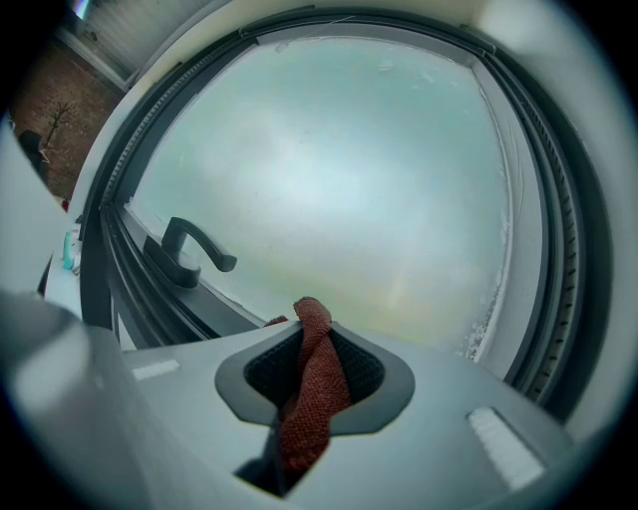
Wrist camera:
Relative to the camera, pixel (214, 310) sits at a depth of 11.8 centimeters.
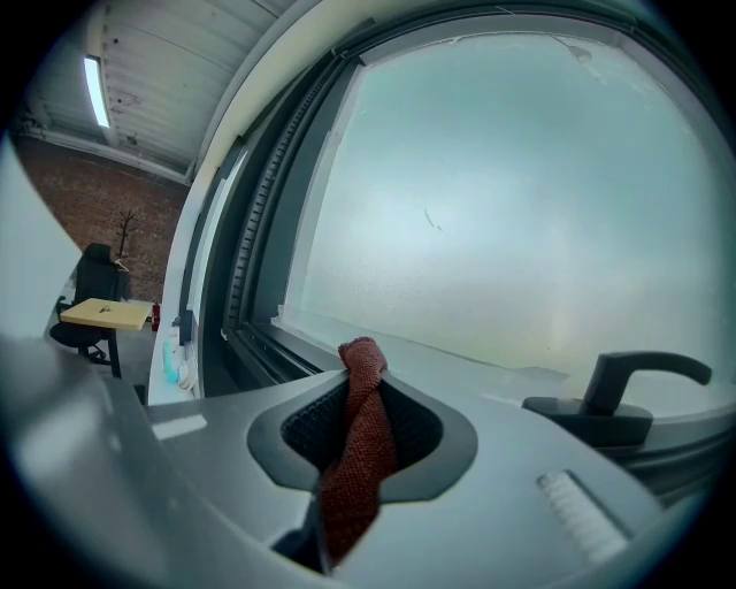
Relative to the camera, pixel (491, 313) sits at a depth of 12.3 centimeters.
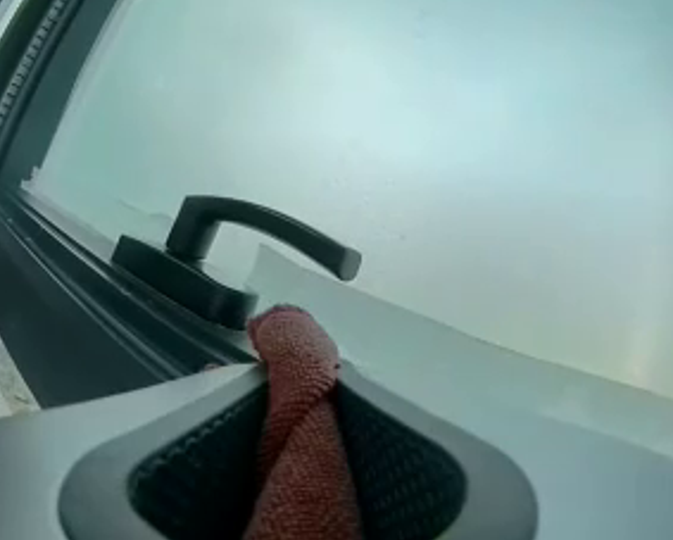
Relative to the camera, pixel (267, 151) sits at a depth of 22.8 centimeters.
